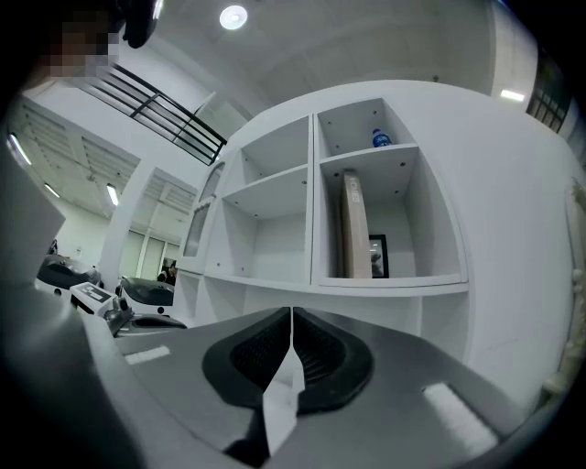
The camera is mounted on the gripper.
Q1. Give me the range from the camera to the surface at (186, 154).
(A) 77.2cm
(B) 281.0cm
(C) 147.3cm
(D) 536.1cm
A1. C

Q2. Is the surface at (377, 159) nearer the camera than the surface at (313, 305) is?
(A) Yes
(B) No
A2. A

Q3. the depth at the surface at (265, 116)?
(A) 616.5cm
(B) 309.2cm
(C) 77.8cm
(D) 155.1cm
A3. D

